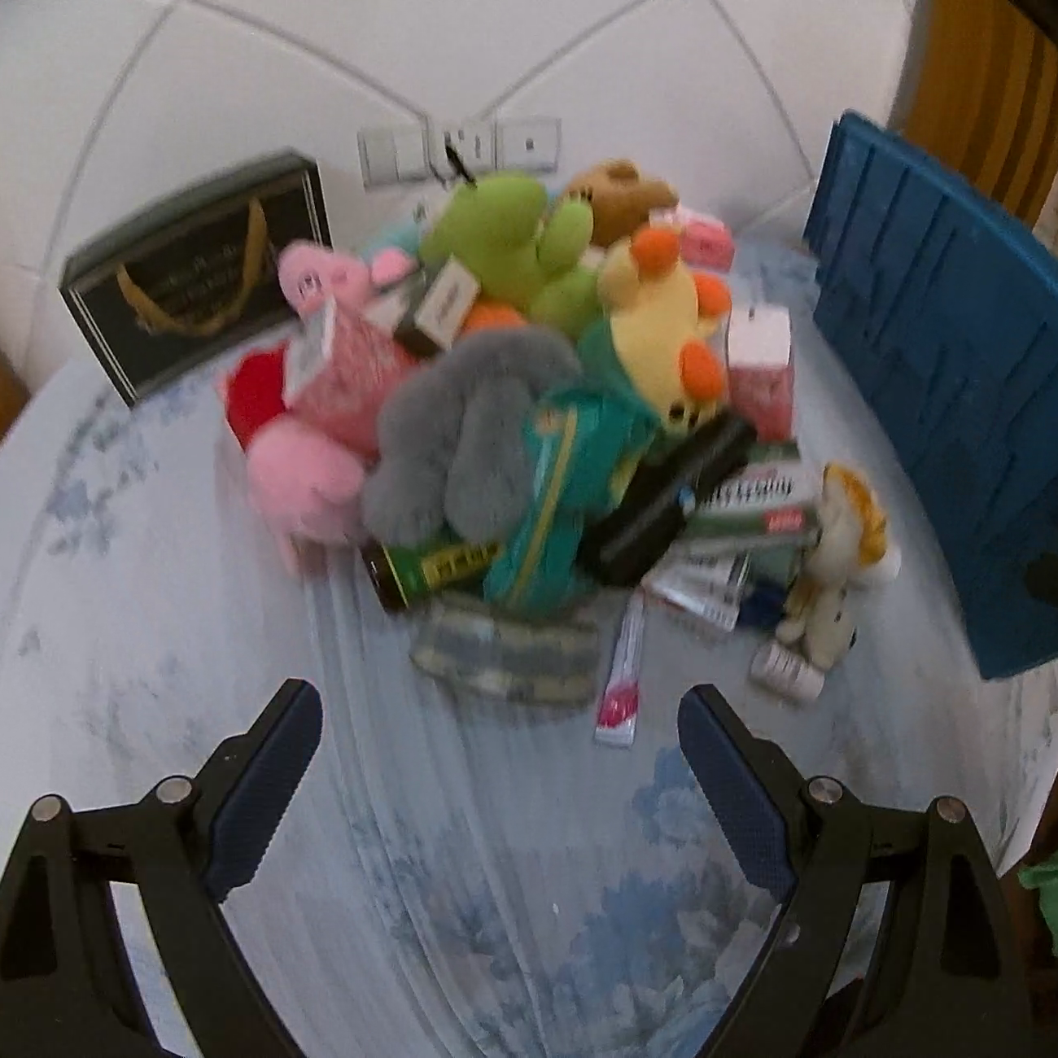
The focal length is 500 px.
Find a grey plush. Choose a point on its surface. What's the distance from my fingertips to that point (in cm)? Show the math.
Where the fingertips would meet: at (495, 681), depth ≈ 13.1 cm
Grey plush: at (474, 432), depth ≈ 25.0 cm
Forward = object depth - fingertip depth = 25.0 - 13.1 = 11.9 cm
Right of the fingertips ≈ -1.1 cm
Down from the fingertips ≈ -9.5 cm
Straight-line distance = √(forward² + right² + down²) = √(11.9² + (-1.1)² + (-9.5)²) = 15.3 cm
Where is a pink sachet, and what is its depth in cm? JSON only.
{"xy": [622, 692], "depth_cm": 29.5}
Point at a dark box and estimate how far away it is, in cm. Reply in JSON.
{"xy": [198, 269], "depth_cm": 36.2}
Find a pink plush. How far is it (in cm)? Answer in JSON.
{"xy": [303, 489], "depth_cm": 27.0}
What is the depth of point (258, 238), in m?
0.377
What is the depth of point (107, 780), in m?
0.250
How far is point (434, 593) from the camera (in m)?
0.299
